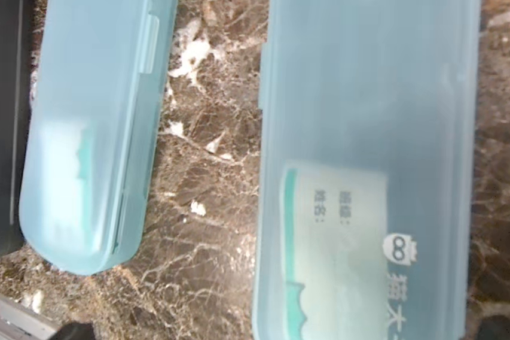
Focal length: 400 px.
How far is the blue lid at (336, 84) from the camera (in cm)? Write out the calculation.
Physical size ≈ 7.5 cm
Edge pixels: (262, 81), (475, 91)
Size in the image = √((475 − 262)² + (91 − 81)²) = 213 px
Depth = focal length × physical size / size in the image = 400 × 7.5 / 213 = 14.1 cm
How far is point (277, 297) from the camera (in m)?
0.15
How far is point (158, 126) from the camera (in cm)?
20.2
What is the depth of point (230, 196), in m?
0.18
